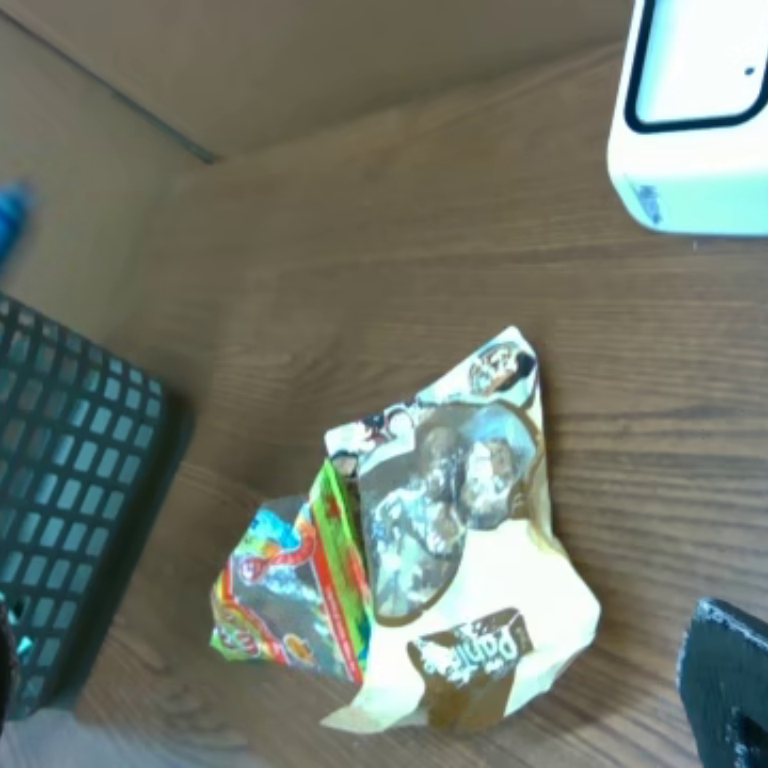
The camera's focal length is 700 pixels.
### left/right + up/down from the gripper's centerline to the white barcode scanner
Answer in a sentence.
The sideways and vertical offset from the gripper's axis to the white barcode scanner is 17.9 centimetres to the right and 7.2 centimetres up.

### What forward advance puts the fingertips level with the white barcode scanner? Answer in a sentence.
Looking down the gripper's axis, the fingertips are behind the white barcode scanner by 27.3 centimetres.

